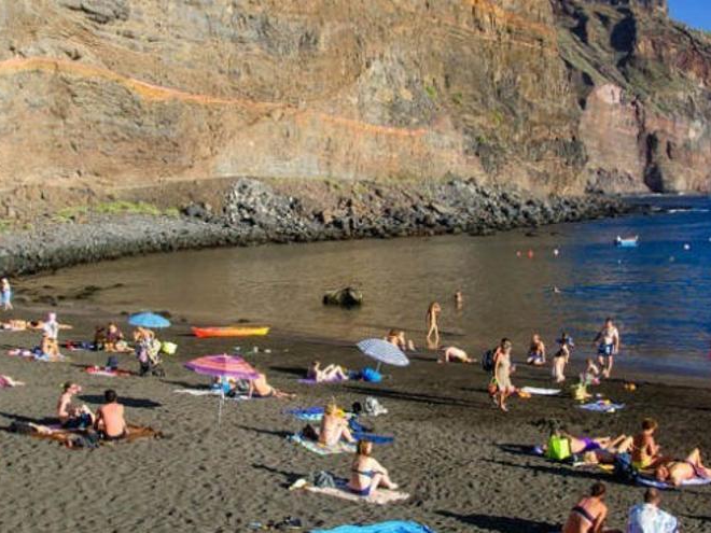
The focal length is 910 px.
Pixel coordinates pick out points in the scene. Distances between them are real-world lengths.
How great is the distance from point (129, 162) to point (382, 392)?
4842 centimetres

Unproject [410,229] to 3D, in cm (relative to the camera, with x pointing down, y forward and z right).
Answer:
(-283, 7082, 427)

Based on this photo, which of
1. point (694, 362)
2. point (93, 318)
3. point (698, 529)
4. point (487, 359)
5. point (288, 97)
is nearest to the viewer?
point (698, 529)

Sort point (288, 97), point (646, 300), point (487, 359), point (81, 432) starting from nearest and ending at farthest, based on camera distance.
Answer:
point (81, 432) < point (487, 359) < point (646, 300) < point (288, 97)

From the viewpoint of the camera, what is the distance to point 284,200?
7133 centimetres

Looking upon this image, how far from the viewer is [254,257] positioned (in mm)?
51706

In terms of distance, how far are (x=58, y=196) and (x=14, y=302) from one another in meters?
24.8

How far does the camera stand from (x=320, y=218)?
2781 inches

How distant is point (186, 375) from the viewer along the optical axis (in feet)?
65.9

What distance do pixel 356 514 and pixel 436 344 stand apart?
51.7 ft

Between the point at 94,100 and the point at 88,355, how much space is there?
1630 inches

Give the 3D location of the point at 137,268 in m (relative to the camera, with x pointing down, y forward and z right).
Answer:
(0.11, 45.04, -10.85)

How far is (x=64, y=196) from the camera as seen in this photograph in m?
56.8

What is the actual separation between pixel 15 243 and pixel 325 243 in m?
21.4

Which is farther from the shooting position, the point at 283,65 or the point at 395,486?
the point at 283,65

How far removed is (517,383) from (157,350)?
818 cm

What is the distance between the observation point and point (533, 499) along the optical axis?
480 inches

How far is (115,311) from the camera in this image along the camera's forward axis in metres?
32.2

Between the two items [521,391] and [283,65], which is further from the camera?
[283,65]

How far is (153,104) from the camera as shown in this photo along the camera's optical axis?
64.6 m

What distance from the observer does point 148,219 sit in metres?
59.5

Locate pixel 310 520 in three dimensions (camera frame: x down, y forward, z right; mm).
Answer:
(3047, 10940, -537)

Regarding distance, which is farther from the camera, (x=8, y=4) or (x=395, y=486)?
(x=8, y=4)
